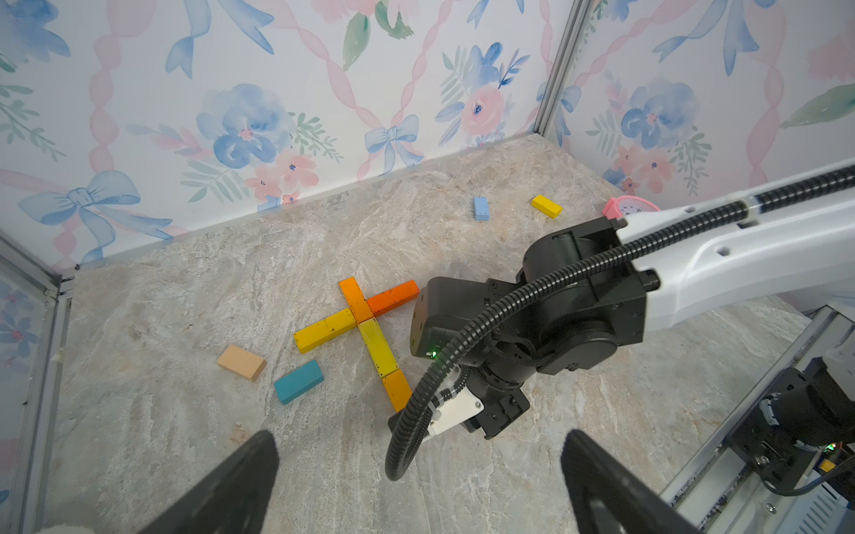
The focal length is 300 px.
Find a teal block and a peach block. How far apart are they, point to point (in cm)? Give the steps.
Teal block: pixel (299, 381), depth: about 40.6 cm
Peach block: pixel (242, 363), depth: about 41.6 cm
Gap across the image: about 8.5 cm
Depth gap = 41.6 - 40.6 = 1.0 cm
Total distance = sqrt(gap across the image^2 + depth gap^2) = sqrt(8.5^2 + 1.0^2) = 8.6 cm
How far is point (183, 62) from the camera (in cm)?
44.7
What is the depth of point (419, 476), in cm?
36.1
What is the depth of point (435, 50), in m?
0.628
